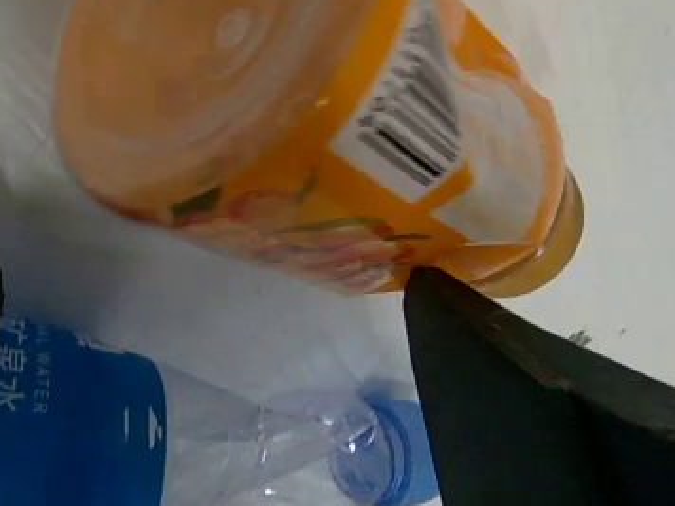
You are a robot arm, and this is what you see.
pixel of the orange bottle:
(304, 74)
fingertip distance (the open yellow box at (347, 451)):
Open yellow box not visible
